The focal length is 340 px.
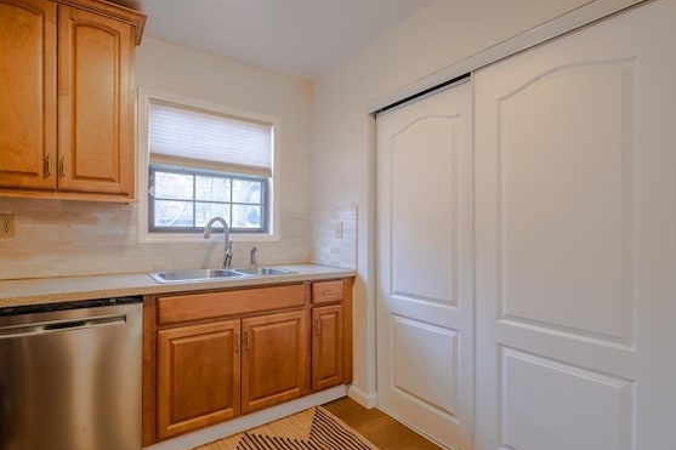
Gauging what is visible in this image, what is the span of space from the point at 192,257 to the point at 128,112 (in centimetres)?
103

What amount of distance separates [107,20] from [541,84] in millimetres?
2224

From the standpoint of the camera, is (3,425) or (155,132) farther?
(155,132)

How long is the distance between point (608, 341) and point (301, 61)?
8.27 feet

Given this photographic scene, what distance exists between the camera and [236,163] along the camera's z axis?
268 centimetres

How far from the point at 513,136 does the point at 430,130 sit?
0.51 meters

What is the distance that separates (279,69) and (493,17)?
1640 mm

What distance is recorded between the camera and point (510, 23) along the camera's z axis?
65.8 inches

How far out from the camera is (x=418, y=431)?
207 cm

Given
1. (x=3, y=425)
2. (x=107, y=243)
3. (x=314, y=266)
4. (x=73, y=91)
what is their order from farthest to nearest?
(x=314, y=266), (x=107, y=243), (x=73, y=91), (x=3, y=425)

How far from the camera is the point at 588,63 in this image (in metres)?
1.43

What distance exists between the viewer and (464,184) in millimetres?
1886

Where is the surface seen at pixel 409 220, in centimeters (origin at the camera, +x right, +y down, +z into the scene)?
(44, -3, 217)

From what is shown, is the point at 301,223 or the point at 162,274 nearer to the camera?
the point at 162,274

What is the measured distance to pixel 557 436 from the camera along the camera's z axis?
1472mm

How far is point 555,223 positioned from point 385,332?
126 cm

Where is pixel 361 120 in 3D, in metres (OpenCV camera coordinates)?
(0.16, -0.74, 2.49)

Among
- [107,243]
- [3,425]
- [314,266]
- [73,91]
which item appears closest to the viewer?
[3,425]

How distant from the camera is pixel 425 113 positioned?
2094 mm

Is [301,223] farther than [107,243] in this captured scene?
Yes

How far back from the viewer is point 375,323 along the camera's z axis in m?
2.40

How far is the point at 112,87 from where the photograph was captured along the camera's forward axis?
1865 mm

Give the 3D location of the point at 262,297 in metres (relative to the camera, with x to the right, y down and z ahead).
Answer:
(-0.46, 0.45, 2.06)
